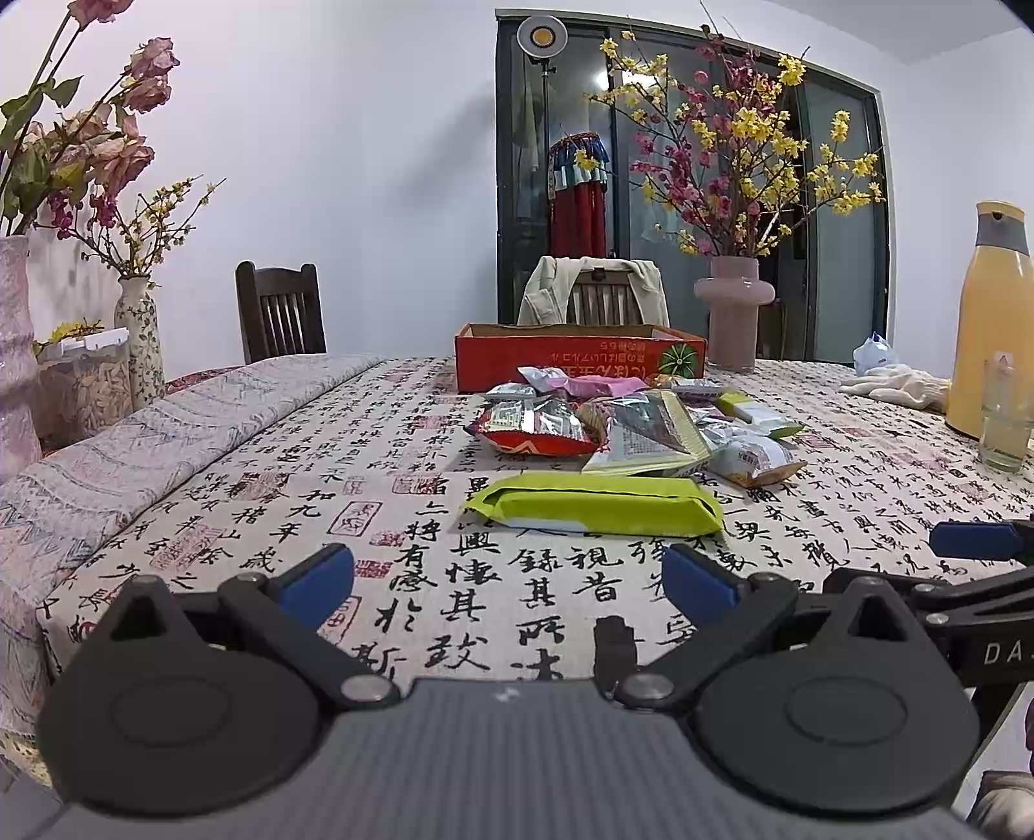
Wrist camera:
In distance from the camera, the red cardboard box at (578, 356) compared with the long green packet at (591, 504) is farther.
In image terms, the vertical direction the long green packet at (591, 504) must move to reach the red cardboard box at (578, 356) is up.
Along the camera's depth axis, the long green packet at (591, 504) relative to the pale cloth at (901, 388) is closer.
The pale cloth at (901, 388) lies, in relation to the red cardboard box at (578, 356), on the right side of it in the image.
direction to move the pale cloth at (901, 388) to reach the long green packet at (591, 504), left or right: left
